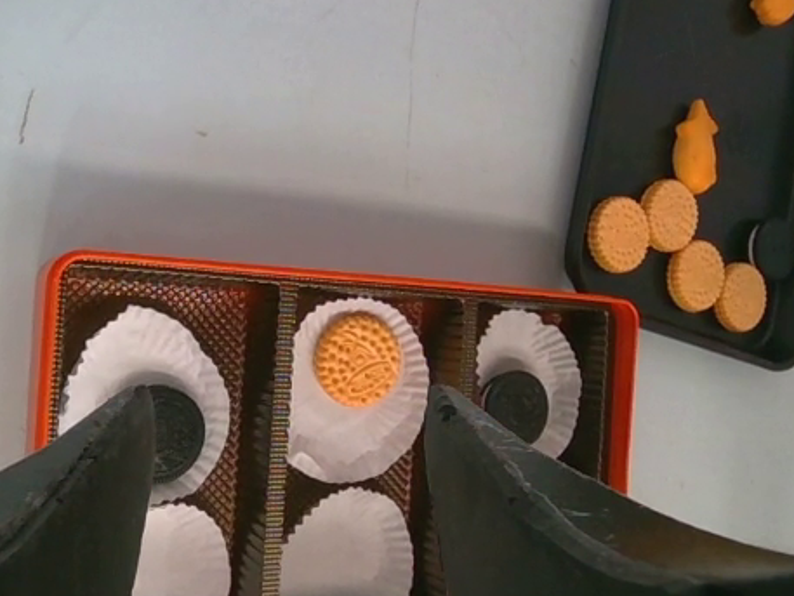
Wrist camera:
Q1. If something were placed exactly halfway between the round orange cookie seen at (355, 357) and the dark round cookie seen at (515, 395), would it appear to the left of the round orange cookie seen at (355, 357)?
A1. no

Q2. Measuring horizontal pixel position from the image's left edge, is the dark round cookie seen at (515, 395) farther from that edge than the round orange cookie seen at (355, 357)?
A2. yes

